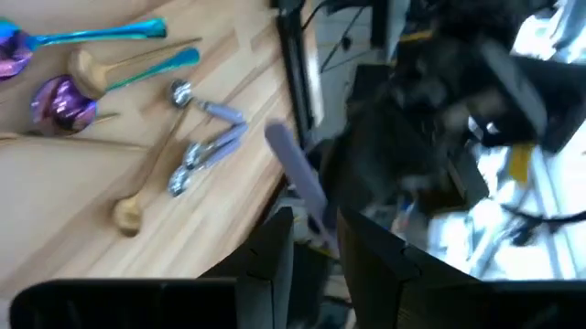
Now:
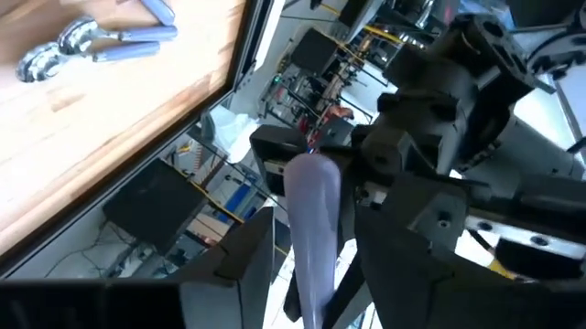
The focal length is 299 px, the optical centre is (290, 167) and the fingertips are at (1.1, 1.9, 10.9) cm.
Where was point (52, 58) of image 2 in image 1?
[183, 175]
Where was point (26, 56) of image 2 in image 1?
[169, 181]
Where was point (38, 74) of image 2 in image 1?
[179, 189]
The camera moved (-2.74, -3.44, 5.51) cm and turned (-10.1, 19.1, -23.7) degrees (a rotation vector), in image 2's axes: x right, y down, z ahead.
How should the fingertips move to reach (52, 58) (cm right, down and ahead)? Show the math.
Same point in image 1: (183, 175)
Lens distortion: small, but there's too little parallax to triangulate reliably
Estimated depth ≈ 22.8 cm
Right of the camera ≈ -18.4 cm
Down from the camera ≈ -8.5 cm
From the fingertips = (right, down, depth) - fingertips = (-18.4, -8.5, 22.8) - (1.1, 1.9, 10.9) = (-19.5, -10.4, 11.9) cm
Between the fingers? no
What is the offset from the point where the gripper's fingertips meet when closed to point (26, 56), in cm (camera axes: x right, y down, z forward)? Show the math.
Same point in image 1: (169, 181)
Lens distortion: small, but there's too little parallax to triangulate reliably
Estimated depth ≈ 21.2 cm
Right of the camera ≈ -19.0 cm
Down from the camera ≈ -8.0 cm
From the fingertips = (right, down, depth) - fingertips = (-19.0, -8.0, 21.2) - (1.1, 1.9, 10.9) = (-20.1, -9.9, 10.3) cm
Between the fingers? no
